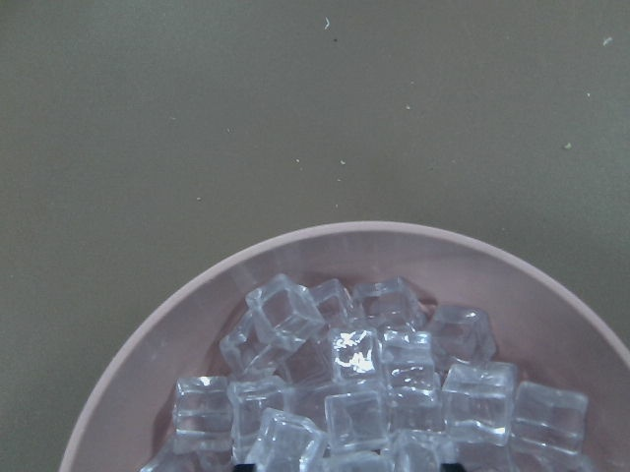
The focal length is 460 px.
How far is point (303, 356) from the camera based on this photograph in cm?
18.6

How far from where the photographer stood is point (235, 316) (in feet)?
0.605

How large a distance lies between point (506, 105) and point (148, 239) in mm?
215

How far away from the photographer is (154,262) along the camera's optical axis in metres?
0.246

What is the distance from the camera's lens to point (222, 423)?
0.178 meters

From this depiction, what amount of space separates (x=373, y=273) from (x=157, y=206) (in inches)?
5.13

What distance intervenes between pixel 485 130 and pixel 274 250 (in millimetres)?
167

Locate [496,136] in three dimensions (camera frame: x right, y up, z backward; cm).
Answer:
(10.2, 5.8, -25.9)

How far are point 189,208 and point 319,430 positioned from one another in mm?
138

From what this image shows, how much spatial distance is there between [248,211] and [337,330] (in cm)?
9.6

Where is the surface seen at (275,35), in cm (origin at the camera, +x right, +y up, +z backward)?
(-2.4, 11.9, -26.7)

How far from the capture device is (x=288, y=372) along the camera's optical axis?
0.603 ft

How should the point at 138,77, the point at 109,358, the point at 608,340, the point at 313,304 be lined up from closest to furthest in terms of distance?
1. the point at 608,340
2. the point at 313,304
3. the point at 109,358
4. the point at 138,77

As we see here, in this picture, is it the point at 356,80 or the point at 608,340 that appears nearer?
the point at 608,340

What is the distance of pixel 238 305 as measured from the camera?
0.182 meters

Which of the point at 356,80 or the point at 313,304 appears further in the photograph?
the point at 356,80

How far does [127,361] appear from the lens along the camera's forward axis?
0.144 meters

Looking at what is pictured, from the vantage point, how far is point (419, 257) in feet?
0.558

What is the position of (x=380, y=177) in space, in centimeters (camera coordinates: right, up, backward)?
(3.6, 3.4, -25.5)

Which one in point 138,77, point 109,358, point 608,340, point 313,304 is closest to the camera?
point 608,340

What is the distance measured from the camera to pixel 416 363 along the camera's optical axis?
0.589ft

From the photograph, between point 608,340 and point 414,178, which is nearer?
point 608,340

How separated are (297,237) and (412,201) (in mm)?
120
